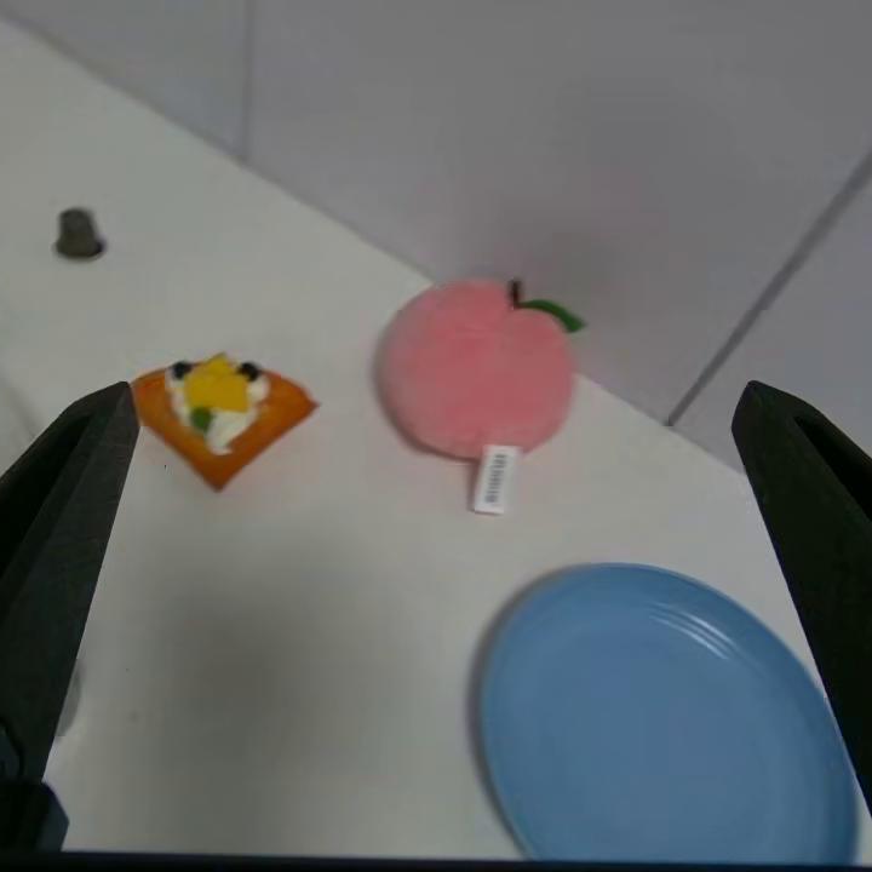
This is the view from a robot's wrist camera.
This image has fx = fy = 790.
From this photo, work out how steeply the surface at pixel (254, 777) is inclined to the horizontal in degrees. 0 deg
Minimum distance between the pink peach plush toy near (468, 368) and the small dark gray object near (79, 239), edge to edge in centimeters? 21.9 cm
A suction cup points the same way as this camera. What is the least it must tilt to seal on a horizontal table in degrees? 40 deg
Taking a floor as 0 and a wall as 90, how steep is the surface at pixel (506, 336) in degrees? 8 deg
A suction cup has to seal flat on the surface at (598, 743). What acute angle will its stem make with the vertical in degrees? 0 deg
